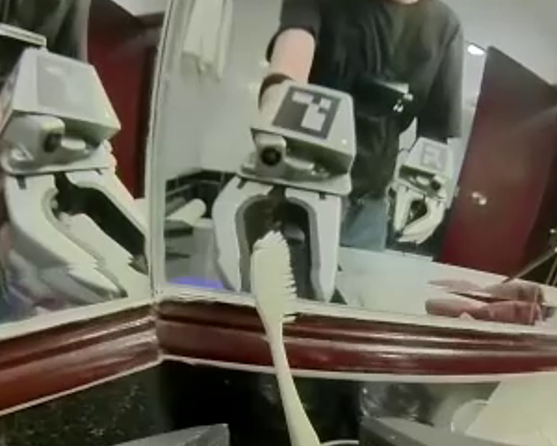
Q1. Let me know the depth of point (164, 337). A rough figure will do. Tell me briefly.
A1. The distance from the camera to point (164, 337) is 135 mm.

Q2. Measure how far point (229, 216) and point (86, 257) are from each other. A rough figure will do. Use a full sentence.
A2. A straight line from point (229, 216) to point (86, 257) would be 68 mm long.

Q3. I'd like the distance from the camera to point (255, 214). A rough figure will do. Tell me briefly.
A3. By my estimate, point (255, 214) is 138 mm from the camera.

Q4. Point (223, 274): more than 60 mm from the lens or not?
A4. Yes.

